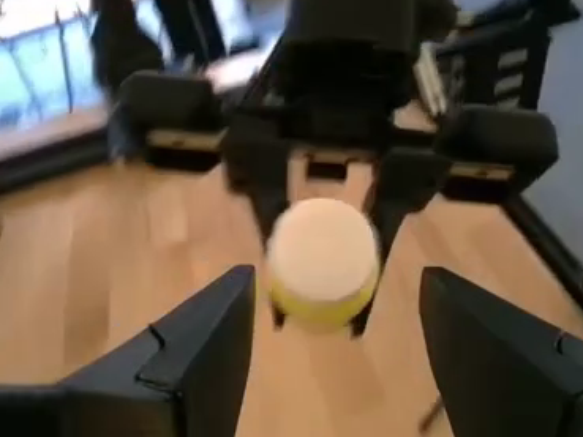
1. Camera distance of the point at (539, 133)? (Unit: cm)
21.2 cm
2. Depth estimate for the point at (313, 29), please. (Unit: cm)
18.1 cm
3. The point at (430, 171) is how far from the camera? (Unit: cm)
21.4 cm
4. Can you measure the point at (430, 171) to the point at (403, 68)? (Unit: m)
0.044 m
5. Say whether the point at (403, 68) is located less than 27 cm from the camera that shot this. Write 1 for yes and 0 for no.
1
